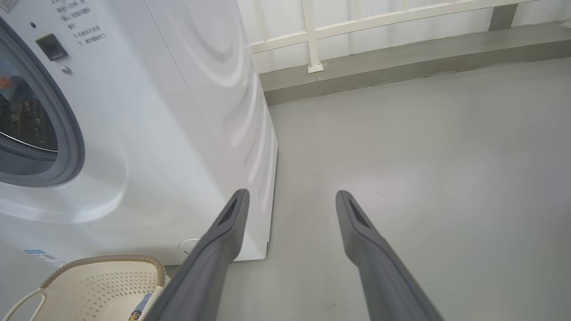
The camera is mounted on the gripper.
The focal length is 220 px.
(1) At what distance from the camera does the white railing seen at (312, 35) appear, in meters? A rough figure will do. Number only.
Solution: 0.92
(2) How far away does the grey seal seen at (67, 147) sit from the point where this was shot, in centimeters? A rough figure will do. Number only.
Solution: 28
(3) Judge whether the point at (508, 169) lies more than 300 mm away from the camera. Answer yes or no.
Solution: Yes.
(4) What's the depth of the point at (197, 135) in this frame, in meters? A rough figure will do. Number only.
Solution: 0.27
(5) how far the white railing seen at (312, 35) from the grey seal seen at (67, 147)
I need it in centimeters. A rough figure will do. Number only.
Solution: 91
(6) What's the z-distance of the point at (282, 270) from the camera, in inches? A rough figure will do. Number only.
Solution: 18
